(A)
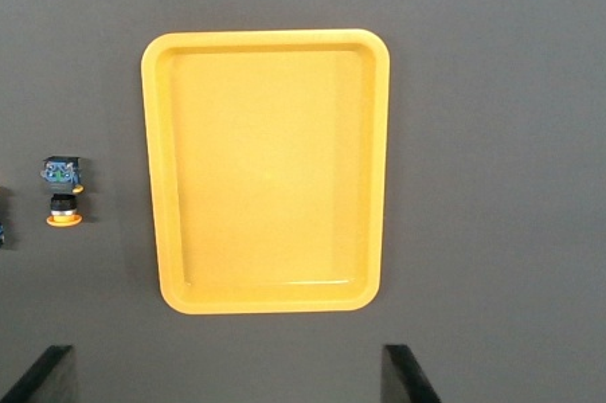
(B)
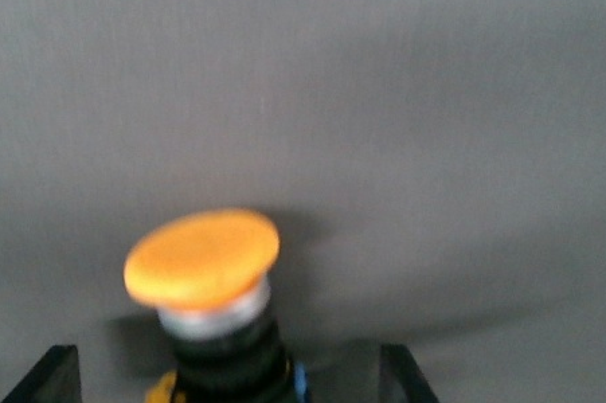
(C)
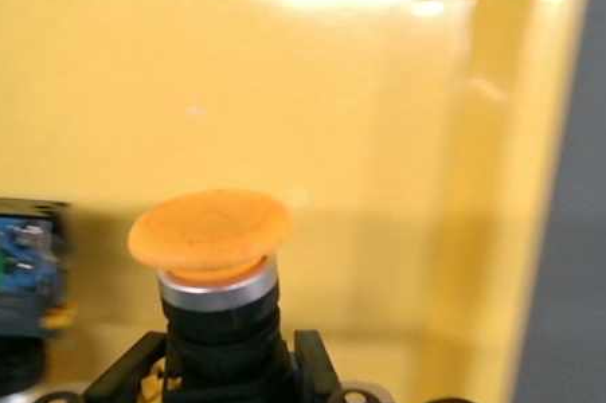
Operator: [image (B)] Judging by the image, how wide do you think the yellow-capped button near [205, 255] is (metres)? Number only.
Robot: 0.040
